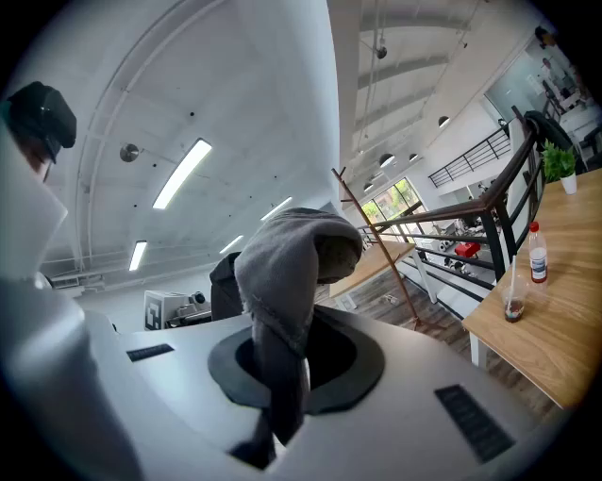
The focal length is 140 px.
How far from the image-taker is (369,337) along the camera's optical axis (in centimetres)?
6.1

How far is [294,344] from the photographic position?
68 mm

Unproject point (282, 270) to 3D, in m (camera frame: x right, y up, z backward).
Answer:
(-0.010, -0.016, -0.076)

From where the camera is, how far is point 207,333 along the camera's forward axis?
0.061 meters

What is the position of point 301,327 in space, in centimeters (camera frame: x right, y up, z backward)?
(0.0, -4.8, -7.2)

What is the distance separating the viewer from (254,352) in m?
0.061

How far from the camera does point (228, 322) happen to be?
0.238 feet

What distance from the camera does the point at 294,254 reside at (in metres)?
0.080

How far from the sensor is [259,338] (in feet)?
0.209

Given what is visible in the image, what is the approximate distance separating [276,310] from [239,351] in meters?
0.028

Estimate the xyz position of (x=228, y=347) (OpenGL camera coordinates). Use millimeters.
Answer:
(-34, -50, -54)

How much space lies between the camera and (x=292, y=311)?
0.073 metres

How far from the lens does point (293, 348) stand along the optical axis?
0.067 metres
